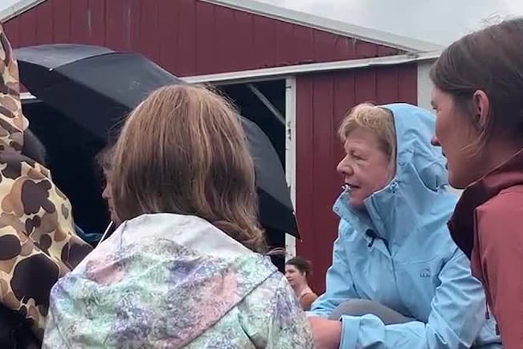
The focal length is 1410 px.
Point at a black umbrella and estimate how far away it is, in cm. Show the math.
Position in the image: (123, 90)
Opposite edges: (15, 49), (289, 190)
Apparent size = sqrt((289 - 15)^2 + (190 - 49)^2) = 308 px
Real size: about 76.9 cm
Depth = focal length * real size / apparent size = 1410 * 76.9 / 308 = 352.0 cm
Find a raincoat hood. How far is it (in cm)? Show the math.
Position in the image: (152, 288)
Opposite edges: (58, 326), (260, 255)
Apparent size = sqrt((260 - 58)^2 + (326 - 255)^2) = 214 px
Real size: about 35.6 cm
Depth = focal length * real size / apparent size = 1410 * 35.6 / 214 = 234.6 cm
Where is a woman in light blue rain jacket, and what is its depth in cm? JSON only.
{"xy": [399, 264], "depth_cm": 293.4}
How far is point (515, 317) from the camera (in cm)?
223.1
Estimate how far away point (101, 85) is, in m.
3.428
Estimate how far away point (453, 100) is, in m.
2.463
